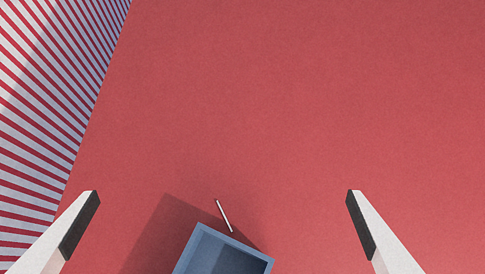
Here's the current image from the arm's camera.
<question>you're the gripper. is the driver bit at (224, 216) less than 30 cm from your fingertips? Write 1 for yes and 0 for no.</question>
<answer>1</answer>
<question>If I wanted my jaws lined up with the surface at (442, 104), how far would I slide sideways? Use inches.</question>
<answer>11.0 in right</answer>
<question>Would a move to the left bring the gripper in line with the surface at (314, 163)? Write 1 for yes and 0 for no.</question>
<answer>0</answer>
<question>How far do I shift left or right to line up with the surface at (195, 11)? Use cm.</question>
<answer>6.6 cm left</answer>
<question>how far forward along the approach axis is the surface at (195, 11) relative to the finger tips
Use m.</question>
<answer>Approximately 0.393 m</answer>
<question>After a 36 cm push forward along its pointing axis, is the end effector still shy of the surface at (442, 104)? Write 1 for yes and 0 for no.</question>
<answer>0</answer>
